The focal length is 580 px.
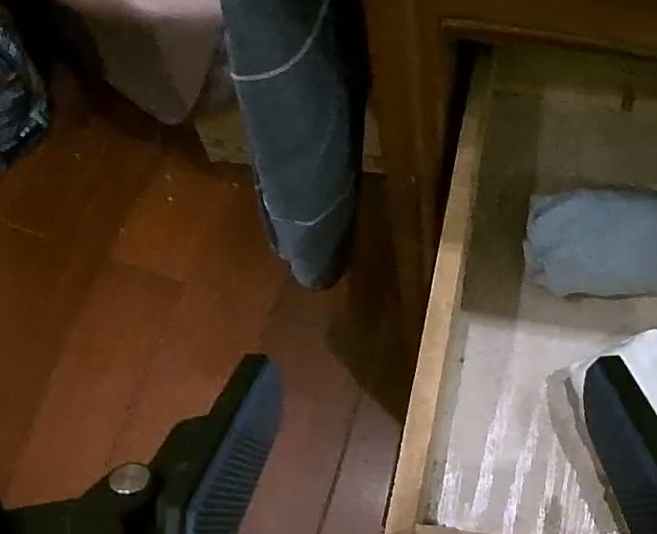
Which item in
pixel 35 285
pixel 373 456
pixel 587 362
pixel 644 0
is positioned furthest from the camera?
pixel 35 285

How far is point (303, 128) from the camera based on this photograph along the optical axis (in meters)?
0.243

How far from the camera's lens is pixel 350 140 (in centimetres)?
28.8

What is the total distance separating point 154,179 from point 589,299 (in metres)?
0.567

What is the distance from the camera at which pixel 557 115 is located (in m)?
0.334

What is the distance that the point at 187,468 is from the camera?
0.084m

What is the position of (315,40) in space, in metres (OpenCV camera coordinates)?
(-0.007, -0.087, 0.213)

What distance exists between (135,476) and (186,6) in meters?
0.503

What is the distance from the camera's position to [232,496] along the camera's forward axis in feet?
0.294

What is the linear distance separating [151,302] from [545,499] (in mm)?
485

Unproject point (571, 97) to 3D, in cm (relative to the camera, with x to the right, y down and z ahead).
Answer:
(15.4, -10.9, 33.6)

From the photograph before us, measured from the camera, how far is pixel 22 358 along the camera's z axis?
24.38 inches

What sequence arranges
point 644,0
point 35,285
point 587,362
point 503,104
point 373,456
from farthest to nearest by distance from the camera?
1. point 35,285
2. point 373,456
3. point 503,104
4. point 587,362
5. point 644,0

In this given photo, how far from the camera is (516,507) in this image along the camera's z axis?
0.798 feet

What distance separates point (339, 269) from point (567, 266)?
18.1cm

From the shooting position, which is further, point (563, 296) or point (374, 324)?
point (374, 324)

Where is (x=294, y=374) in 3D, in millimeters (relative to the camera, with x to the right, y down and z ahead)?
(-35, 105, 559)

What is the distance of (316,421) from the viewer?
0.534m

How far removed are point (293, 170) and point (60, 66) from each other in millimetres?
789

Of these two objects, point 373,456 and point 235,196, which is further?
point 235,196

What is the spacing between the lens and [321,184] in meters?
0.289

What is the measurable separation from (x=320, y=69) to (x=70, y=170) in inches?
24.89

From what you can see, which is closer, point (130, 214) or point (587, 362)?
point (587, 362)
